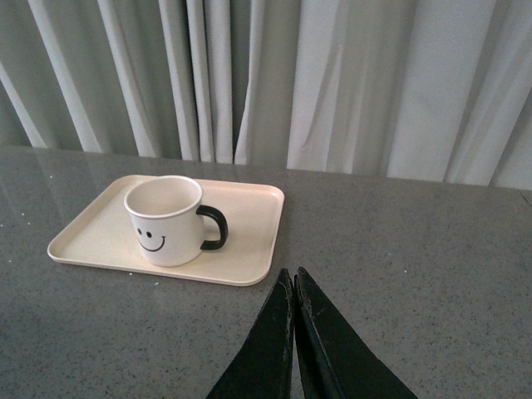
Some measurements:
1. For my lab report, what is the width of the mug?
9.6 centimeters
2. Of the mug and the plate, which sits deeper in the scene?
The plate
